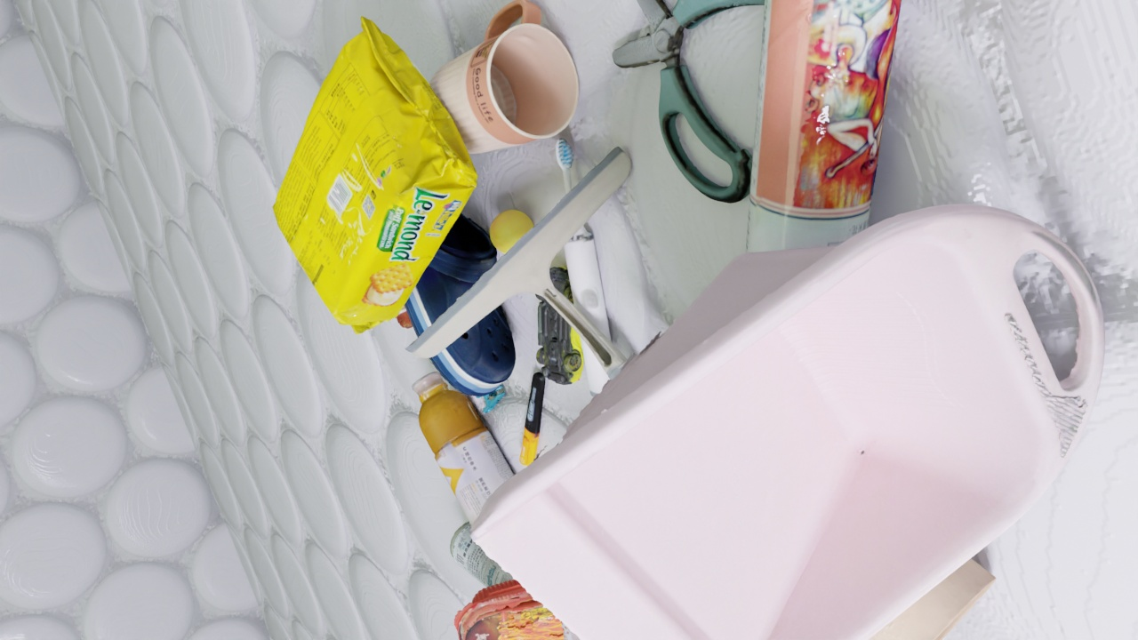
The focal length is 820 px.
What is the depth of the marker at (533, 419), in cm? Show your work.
Edge pixels: (539, 371), (526, 466)
Real span across the line of sight ≈ 9.8 cm
Apparent span = sqrt((539 - 526)^2 + (466 - 371)^2) = 96 px
Distance = focal length * real span / apparent span = 820 * 9.8 / 96 = 83.7 cm
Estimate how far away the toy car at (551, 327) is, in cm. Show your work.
Edge pixels: (559, 267), (559, 384)
Real span across the line of sight ≈ 10.4 cm
Apparent span = 384 - 267 = 117 px
Distance = focal length * real span / apparent span = 820 * 10.4 / 117 = 72.9 cm
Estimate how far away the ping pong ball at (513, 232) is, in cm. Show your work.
Edge pixels: (492, 244), (524, 213)
Real span across the line of sight ≈ 4.0 cm
Apparent span = sqrt((524 - 492)^2 + (244 - 213)^2) = 45 px
Distance = focal length * real span / apparent span = 820 * 4.0 / 45 = 72.9 cm
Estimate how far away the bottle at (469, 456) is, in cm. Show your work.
Edge pixels: (425, 375), (490, 495)
Real span across the line of sight ≈ 15.4 cm
Apparent span = sqrt((490 - 425)^2 + (495 - 375)^2) = 136 px
Distance = focal length * real span / apparent span = 820 * 15.4 / 136 = 92.9 cm
